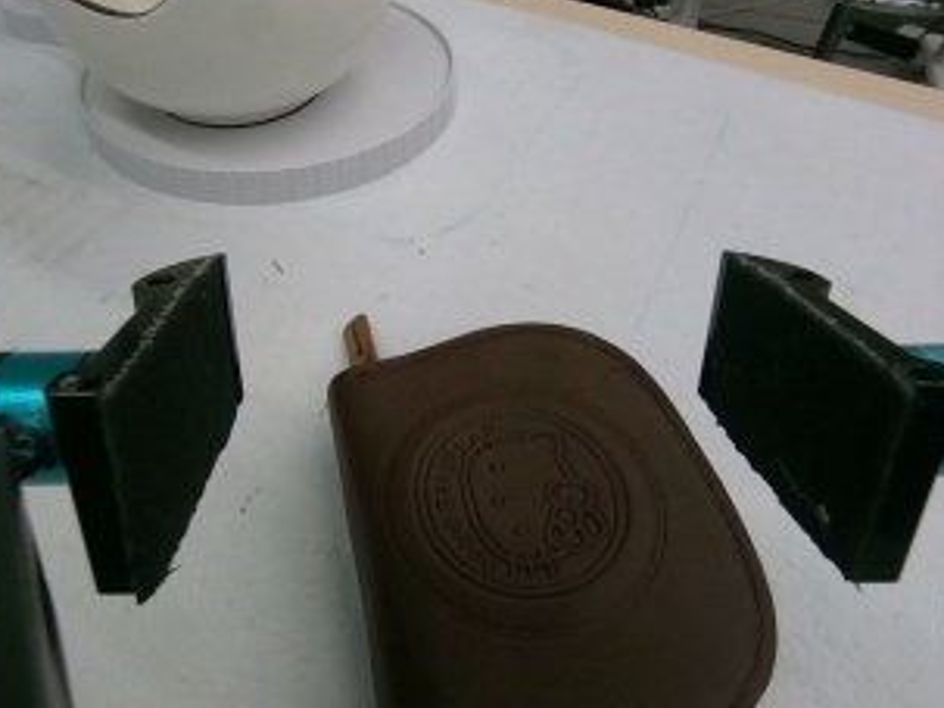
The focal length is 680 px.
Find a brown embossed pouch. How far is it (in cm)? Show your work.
Location: (562, 578)
Edge pixels: (358, 554), (728, 501)
Size in pixels = √((728 − 358)² + (554 − 501)²) = 374 px
True size ≈ 8.2 cm
Depth = focal length × true size ÷ size in pixels = 680 × 8.2 ÷ 374 = 14.9 cm
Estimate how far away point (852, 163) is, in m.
0.283
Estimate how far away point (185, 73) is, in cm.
22.9
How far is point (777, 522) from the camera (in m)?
0.174
